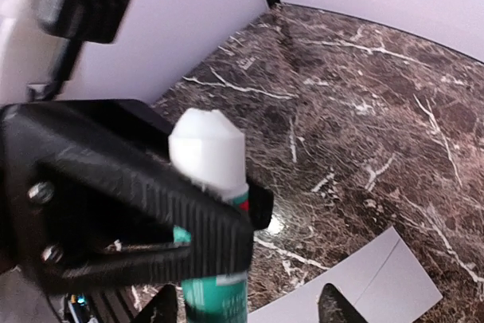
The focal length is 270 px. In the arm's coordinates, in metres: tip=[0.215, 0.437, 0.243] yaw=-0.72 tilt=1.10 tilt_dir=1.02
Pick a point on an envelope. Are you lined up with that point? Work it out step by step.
Envelope: pixel (383, 280)
Spot straight below the gripper: (248, 297)
Error right in the image ≈ 0.088 m
Error up in the image ≈ 0.030 m
Image right, in the arm's axes = (cos(yaw), sin(yaw)) = (cos(-0.72), sin(-0.72)) = (0.752, -0.659)
Image up, in the arm's axes = (-sin(yaw), cos(yaw)) = (0.659, 0.752)
Move = error right × image right + error up × image up = 0.088 × (0.752, -0.659) + 0.030 × (0.659, 0.752) = (0.086, -0.035) m
Target = tip + move = (0.215, 0.437) + (0.086, -0.035) = (0.301, 0.402) m
Distance to move = √(0.086² + (-0.035)²) = 0.093 m
Lined up (within 0.02 m)? 0.093 ≥ 0.02, so no
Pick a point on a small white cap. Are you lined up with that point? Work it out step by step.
Small white cap: pixel (208, 152)
Spot straight below the gripper: (248, 297)
Error right in the image ≈ 0.006 m (measured parallel to the ground, though from here the point appears left of the landing spot)
Error up in the image ≈ 0.028 m
Image right, in the arm's axes = (cos(yaw), sin(yaw)) = (cos(-0.72), sin(-0.72)) = (0.752, -0.659)
Image up, in the arm's axes = (-sin(yaw), cos(yaw)) = (0.659, 0.752)
Move = error right × image right + error up × image up = 0.006 × (0.752, -0.659) + 0.028 × (0.659, 0.752) = (0.023, 0.017) m
Target = tip + move = (0.215, 0.437) + (0.023, 0.017) = (0.238, 0.454) m
Distance to move = √(0.023² + 0.017²) = 0.029 m
Lined up (within 0.02 m)? 0.029 ≥ 0.02, so no
